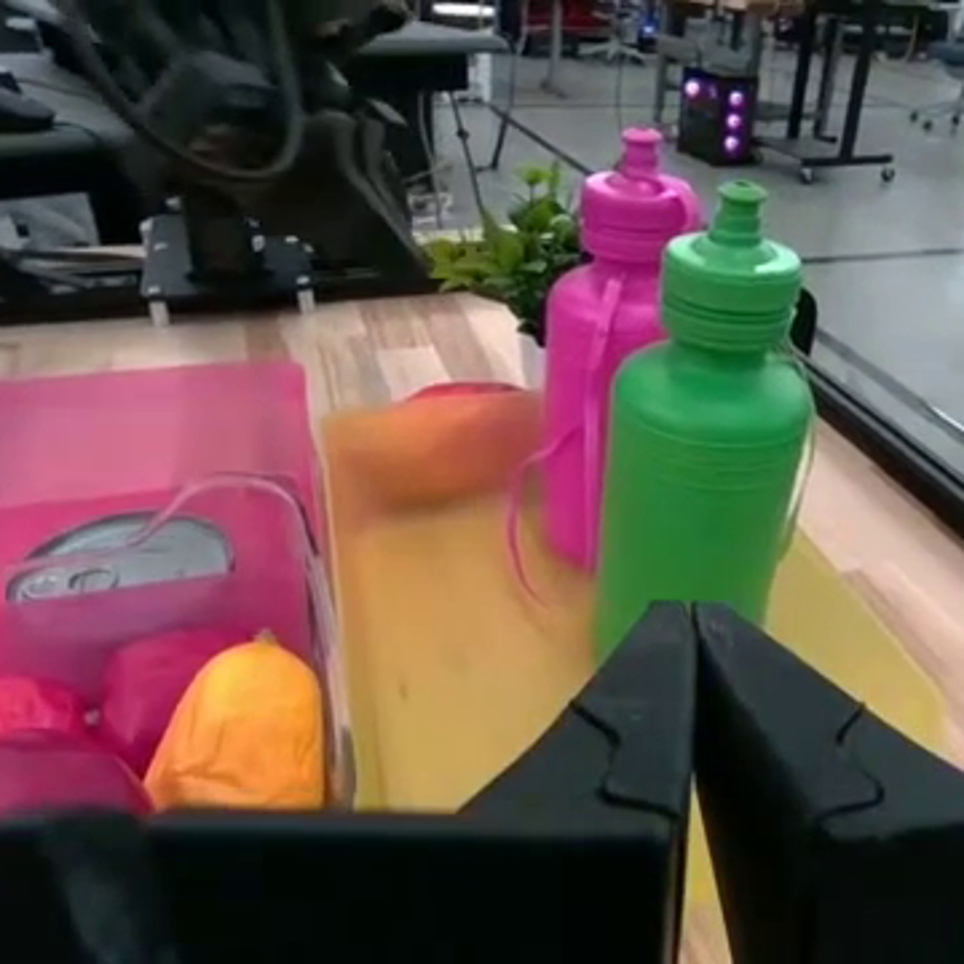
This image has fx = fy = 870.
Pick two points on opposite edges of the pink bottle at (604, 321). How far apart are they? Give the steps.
Real size ≈ 17.9 cm
Opposite edges: (546, 511), (661, 140)
Size in pixels = √((661 − 546)² + (511 − 140)²) = 388 px
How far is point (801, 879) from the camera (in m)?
0.062
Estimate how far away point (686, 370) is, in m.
0.300
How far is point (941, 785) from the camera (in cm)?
6.1
